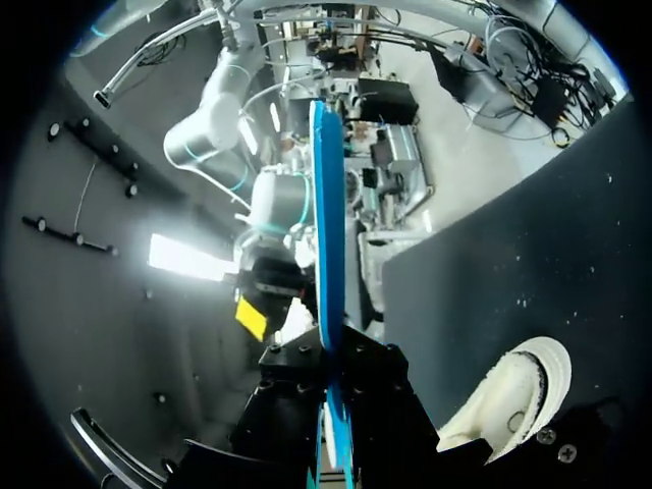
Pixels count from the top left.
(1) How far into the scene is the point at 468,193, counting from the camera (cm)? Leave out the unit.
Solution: 116
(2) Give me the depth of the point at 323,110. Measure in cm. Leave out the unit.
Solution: 7
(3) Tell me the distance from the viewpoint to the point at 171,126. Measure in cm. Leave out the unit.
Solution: 212
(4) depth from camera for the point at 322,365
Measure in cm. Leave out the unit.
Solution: 8
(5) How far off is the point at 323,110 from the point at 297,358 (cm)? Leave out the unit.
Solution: 10
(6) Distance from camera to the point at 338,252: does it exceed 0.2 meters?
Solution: No.
